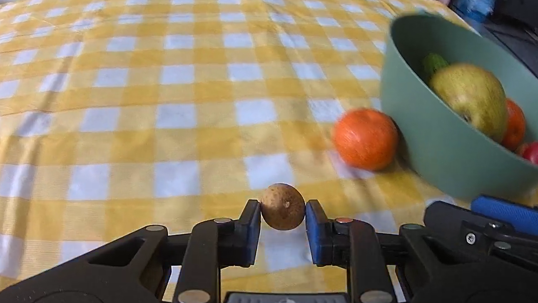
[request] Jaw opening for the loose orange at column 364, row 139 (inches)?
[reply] roughly 1.9 in
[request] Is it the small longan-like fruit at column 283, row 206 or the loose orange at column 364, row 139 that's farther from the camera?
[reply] the loose orange
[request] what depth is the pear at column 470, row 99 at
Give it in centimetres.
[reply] roughly 15.8 cm
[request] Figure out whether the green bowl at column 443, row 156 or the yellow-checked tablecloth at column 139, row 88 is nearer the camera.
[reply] the green bowl
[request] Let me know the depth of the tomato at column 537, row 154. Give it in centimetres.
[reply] roughly 18.9 cm
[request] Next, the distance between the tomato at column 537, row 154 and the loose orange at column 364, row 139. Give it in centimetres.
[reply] roughly 15.1 cm
